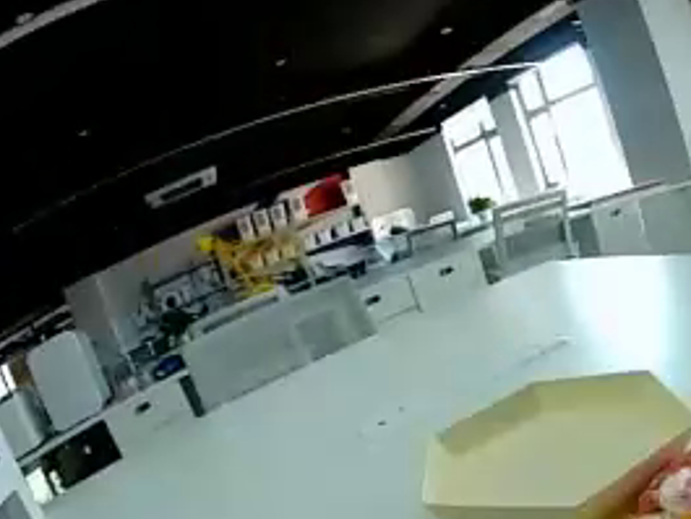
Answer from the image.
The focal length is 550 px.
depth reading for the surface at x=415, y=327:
115 centimeters
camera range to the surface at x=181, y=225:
659 centimeters
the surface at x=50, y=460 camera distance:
238 centimeters
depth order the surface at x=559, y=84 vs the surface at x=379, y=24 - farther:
the surface at x=559, y=84
